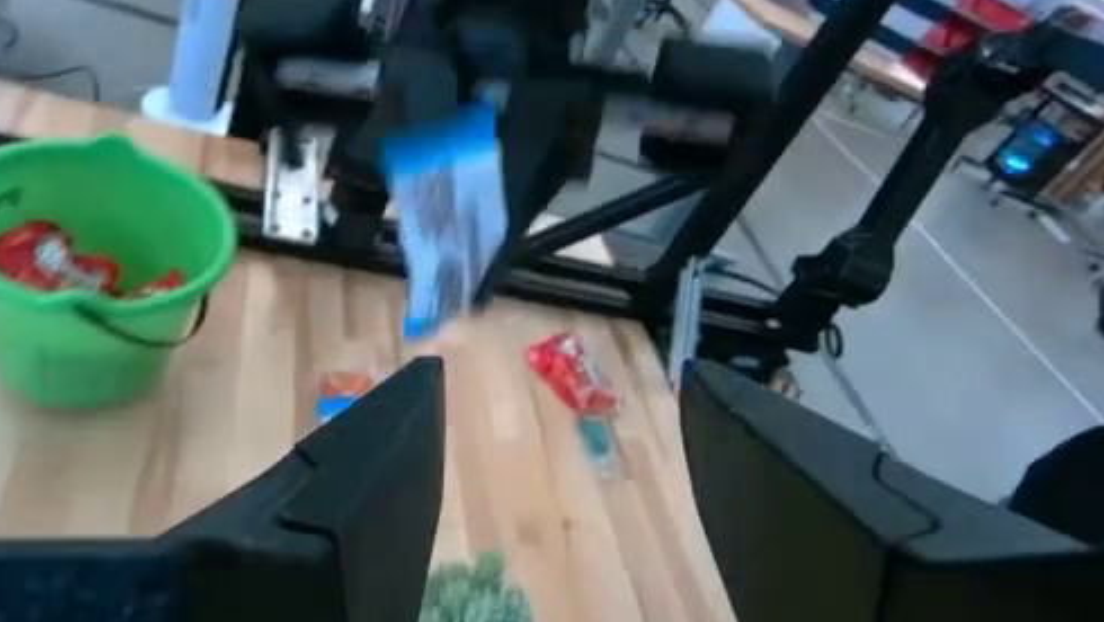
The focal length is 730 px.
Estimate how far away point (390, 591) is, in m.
0.074
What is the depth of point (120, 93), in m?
2.267
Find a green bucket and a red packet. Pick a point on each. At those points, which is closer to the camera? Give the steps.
Green bucket: pixel (79, 343), depth ≈ 42.8 cm
Red packet: pixel (562, 363), depth ≈ 73.4 cm
Comparison: 42.8 < 73.4
Closer to the camera: green bucket
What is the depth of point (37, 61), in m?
2.219
